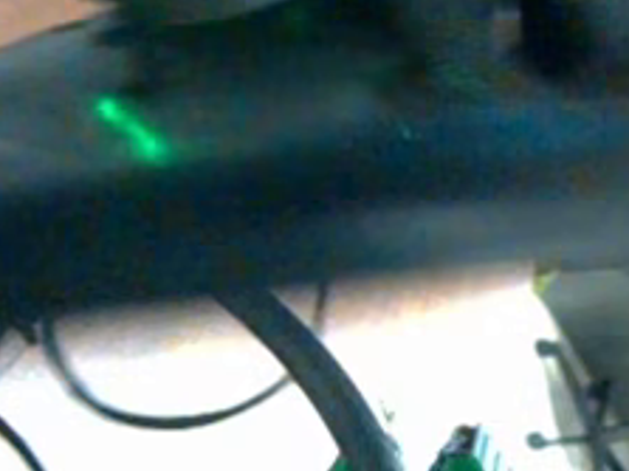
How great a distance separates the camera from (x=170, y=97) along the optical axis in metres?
0.153

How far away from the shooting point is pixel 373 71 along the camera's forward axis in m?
0.145

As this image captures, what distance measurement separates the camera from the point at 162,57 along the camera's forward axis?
15.7 cm

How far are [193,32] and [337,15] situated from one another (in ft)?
0.082

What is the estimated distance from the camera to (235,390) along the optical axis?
0.563 m

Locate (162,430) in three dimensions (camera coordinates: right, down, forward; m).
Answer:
(-0.079, 0.103, 0.512)

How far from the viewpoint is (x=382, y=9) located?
145 millimetres

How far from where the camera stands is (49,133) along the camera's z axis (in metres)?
0.160

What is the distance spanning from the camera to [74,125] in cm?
15.8

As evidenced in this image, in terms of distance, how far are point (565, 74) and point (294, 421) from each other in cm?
47.3

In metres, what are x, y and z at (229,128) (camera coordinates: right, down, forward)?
(-0.013, -0.017, 0.146)

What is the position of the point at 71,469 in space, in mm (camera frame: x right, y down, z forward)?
(-113, 110, 462)

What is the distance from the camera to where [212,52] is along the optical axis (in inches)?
6.01

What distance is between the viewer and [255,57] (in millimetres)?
149

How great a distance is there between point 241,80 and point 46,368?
13.83 inches

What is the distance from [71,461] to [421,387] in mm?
325
